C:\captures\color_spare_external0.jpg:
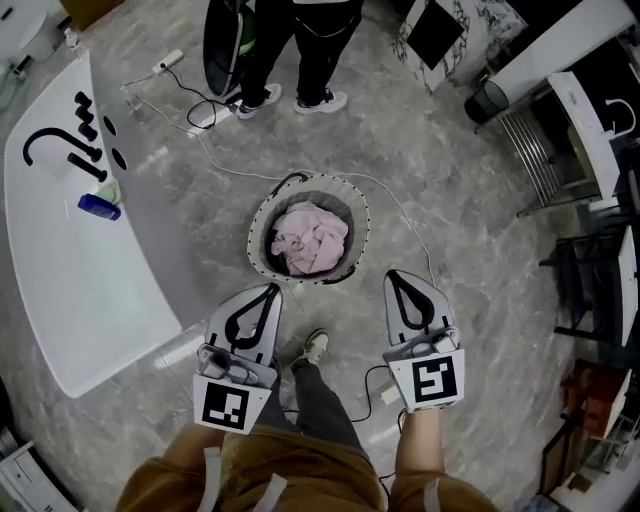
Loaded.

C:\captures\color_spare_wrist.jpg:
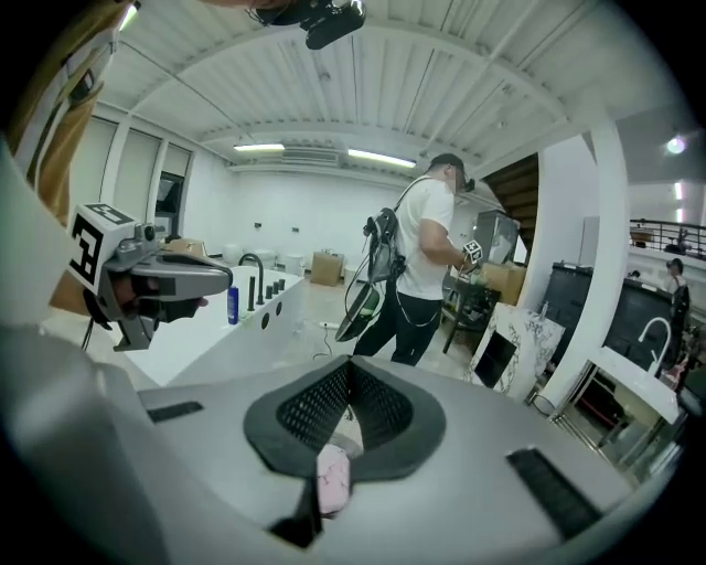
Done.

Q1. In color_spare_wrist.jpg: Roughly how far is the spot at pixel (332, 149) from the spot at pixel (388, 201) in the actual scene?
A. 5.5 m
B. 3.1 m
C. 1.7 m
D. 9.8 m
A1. C

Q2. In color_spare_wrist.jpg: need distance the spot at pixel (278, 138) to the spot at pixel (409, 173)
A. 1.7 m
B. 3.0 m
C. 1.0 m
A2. B

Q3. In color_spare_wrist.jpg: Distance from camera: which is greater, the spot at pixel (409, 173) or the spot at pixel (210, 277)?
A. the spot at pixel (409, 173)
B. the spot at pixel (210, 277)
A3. A

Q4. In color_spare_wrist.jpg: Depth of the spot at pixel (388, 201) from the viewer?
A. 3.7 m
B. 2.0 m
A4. A

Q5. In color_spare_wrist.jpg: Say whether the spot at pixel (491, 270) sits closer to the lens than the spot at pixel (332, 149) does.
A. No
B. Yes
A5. B

